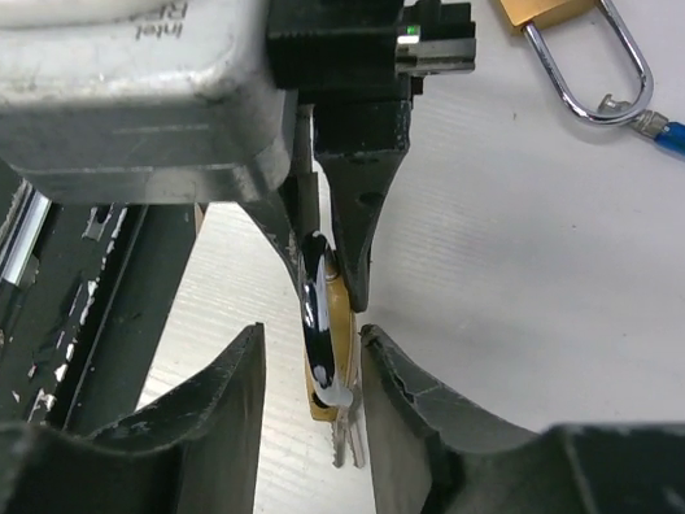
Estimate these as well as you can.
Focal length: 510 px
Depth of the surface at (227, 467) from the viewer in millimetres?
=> 73 mm
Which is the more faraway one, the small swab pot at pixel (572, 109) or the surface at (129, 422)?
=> not visible
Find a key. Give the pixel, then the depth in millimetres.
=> (354, 448), 250 mm
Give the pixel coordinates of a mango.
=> no mango in this image
